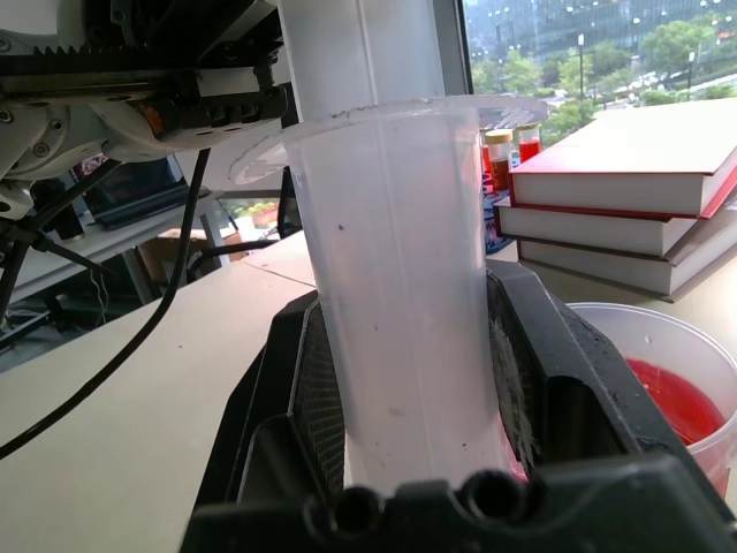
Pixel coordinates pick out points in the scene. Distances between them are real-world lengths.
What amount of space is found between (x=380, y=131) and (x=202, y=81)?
0.074 meters

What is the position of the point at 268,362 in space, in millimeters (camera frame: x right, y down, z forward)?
(-14, 13, 71)

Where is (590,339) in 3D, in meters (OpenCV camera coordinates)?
(0.032, 0.009, 0.065)

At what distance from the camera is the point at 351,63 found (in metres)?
0.073

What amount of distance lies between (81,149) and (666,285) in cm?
43.1

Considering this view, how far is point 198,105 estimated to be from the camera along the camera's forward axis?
12.4 centimetres

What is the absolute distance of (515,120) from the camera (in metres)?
0.078

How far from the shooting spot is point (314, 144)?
7.3 cm

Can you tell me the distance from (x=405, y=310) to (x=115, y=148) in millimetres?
182

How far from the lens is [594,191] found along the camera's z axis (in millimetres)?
375

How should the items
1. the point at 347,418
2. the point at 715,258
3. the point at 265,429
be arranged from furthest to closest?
the point at 715,258 → the point at 347,418 → the point at 265,429

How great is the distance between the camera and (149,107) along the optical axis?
12.8 cm

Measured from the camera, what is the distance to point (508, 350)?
0.242 ft

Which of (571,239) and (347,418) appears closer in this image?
(347,418)

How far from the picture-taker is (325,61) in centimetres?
7.4

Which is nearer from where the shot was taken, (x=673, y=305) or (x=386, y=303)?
(x=386, y=303)

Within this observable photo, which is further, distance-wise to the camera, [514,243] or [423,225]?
[514,243]

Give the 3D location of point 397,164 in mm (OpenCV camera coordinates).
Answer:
(6, -18, 72)

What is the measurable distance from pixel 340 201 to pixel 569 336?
4.0cm

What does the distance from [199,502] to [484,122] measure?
72mm

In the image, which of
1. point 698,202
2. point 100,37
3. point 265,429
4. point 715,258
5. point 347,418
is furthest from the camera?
point 715,258

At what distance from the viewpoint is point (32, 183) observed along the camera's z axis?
0.689ft
